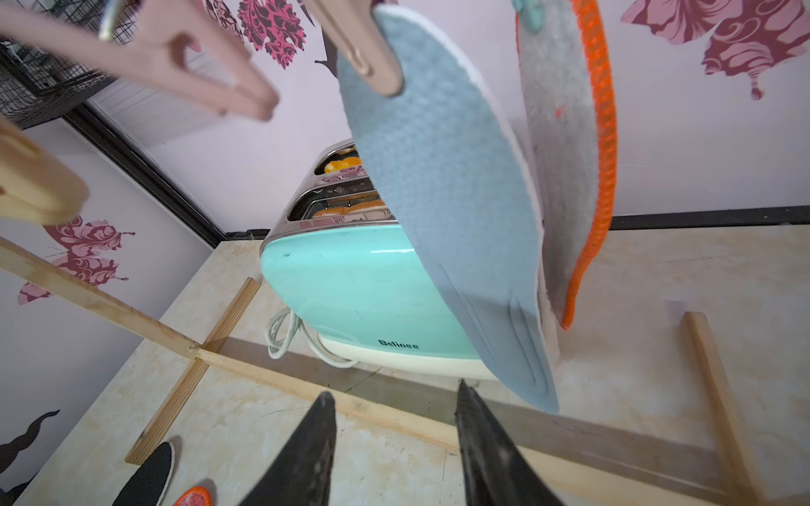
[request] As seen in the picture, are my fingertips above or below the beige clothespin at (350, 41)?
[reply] Below
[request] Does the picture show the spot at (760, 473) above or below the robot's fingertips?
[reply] Below
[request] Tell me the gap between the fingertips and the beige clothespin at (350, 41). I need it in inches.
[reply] Around 4.1 in
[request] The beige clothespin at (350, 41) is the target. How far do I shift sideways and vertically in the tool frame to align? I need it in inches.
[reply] Left 0.5 in, up 3.9 in
